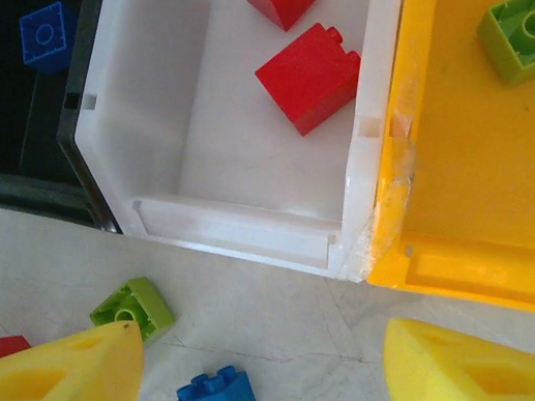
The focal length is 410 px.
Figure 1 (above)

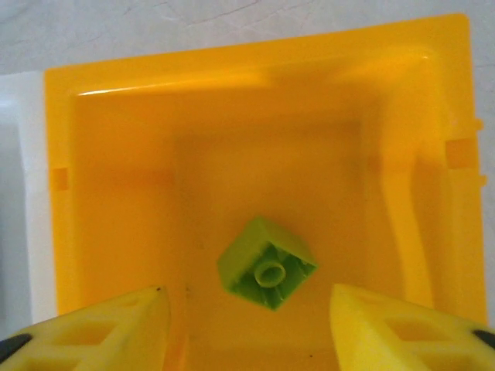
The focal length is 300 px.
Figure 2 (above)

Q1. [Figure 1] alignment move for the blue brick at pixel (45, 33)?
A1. Left: 13.2 centimeters, up: 4.8 centimeters

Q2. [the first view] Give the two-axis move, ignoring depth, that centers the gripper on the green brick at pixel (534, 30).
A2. Right: 12.0 centimeters, up: 5.6 centimeters

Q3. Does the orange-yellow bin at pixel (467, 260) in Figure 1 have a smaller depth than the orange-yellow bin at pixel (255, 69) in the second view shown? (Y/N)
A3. N

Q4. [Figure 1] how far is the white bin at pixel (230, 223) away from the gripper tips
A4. 9.1 centimeters

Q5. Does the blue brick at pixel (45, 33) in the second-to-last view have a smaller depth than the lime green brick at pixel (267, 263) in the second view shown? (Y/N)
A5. N

